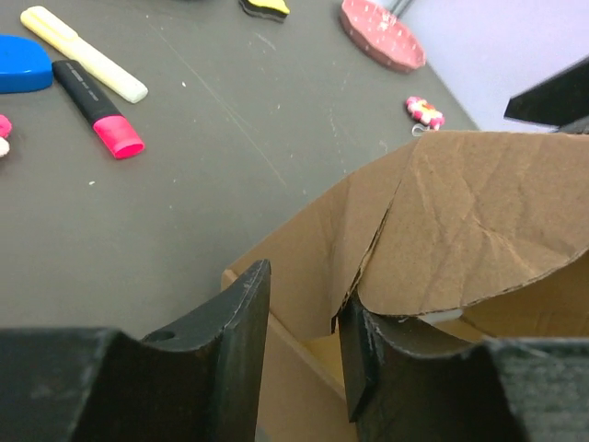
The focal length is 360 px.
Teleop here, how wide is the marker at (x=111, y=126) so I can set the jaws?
25 millimetres
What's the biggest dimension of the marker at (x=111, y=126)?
104 millimetres
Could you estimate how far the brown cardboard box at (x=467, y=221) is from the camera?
94 millimetres
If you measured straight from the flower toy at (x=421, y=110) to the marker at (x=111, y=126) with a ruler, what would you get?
468 millimetres
